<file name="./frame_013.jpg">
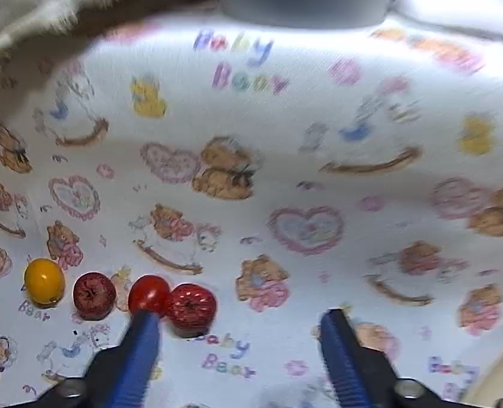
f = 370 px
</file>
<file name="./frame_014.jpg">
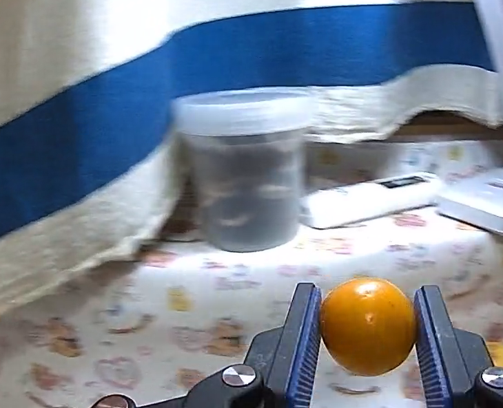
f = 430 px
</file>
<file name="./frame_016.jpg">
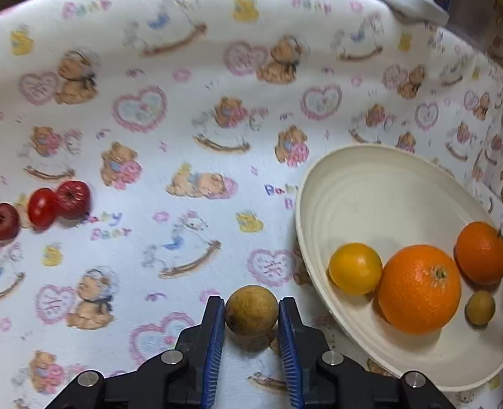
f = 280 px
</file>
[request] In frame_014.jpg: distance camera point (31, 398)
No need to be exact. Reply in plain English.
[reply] Approximately 12 inches.
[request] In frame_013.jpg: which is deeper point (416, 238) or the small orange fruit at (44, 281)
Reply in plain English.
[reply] The small orange fruit at (44, 281) sits farther back.
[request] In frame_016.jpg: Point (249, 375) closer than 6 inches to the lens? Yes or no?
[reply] Yes
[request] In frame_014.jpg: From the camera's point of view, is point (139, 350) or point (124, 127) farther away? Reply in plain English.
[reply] Point (139, 350) lies farther out.
